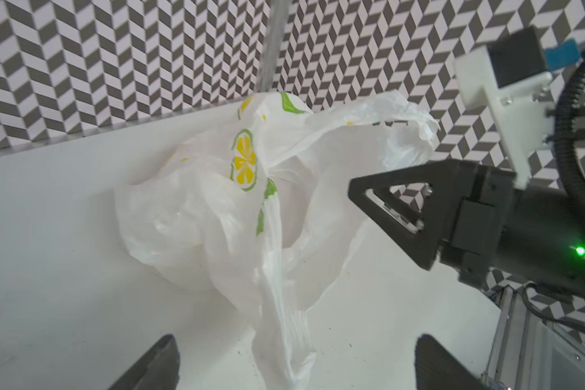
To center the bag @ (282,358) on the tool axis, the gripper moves 2mm to the left and 115mm down.
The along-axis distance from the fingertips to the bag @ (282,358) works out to 73mm.
